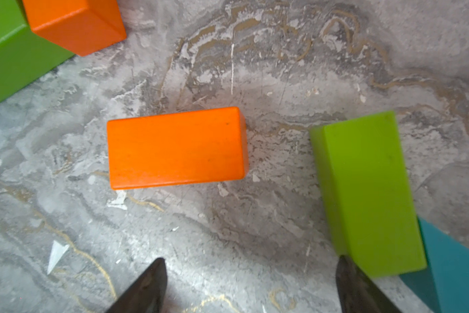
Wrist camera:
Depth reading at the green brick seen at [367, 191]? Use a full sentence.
The z-distance from the camera to the green brick seen at [367, 191] is 3.6 inches.
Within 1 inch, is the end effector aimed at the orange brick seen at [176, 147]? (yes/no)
No
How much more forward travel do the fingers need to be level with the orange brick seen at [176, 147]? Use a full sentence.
The forward distance from the fingertips along the gripper's axis to the orange brick seen at [176, 147] is 1.0 inches.
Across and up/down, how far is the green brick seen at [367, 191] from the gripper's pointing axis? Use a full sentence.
Move the gripper 1.8 inches to the right and 1.2 inches up.
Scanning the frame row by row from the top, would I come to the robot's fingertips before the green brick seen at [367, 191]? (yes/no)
No.
